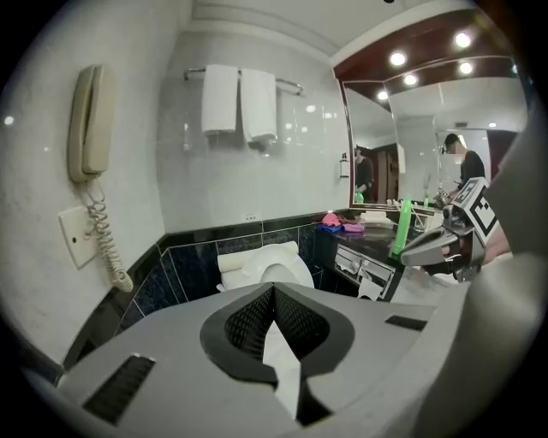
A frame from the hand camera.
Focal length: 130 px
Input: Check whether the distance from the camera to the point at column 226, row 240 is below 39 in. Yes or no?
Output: yes
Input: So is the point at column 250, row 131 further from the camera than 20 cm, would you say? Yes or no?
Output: yes
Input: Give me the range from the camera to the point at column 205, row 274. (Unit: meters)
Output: 0.592 m
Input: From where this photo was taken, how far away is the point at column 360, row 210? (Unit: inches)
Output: 33.7 in
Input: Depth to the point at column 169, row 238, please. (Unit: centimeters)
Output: 49.2 cm
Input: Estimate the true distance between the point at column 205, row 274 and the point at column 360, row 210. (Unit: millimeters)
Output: 1098 mm
